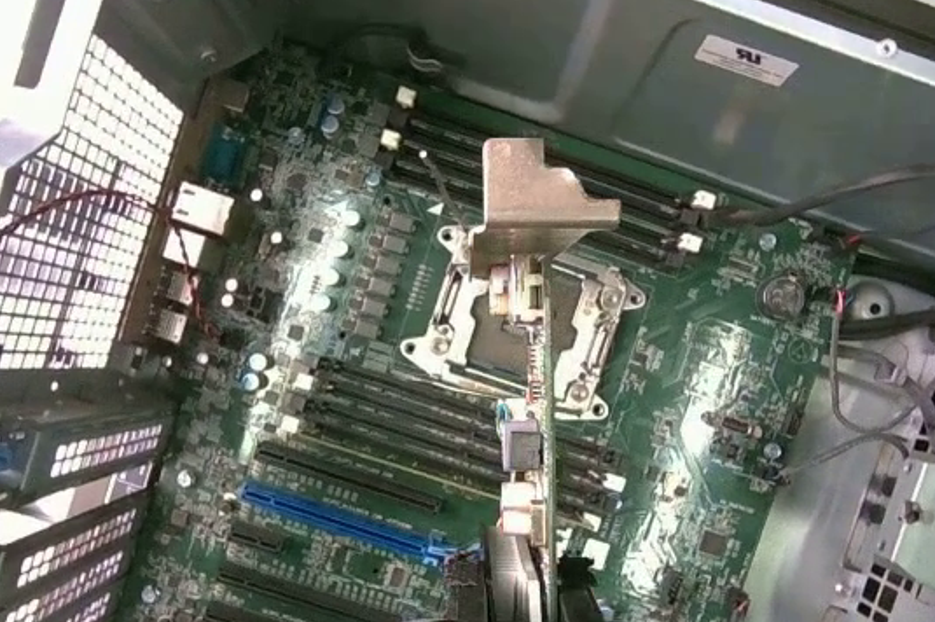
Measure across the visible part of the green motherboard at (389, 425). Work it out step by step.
Physical span ≈ 29.0 cm
Opposite edges: (179, 362), (758, 536)
Apparent span = √((758 - 179)² + (536 - 362)²) = 605 px
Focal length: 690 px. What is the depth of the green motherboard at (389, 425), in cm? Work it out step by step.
Distance from the camera = focal length × physical span / apparent span = 690 × 29.0 / 605 = 33.1 cm
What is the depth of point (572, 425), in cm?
33.0
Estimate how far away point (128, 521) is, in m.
0.31
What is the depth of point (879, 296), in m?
0.35
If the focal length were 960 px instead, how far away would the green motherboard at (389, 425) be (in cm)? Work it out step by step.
Distance from the camera = focal length × physical span / apparent span = 960 × 29.0 / 605 = 46.0 cm
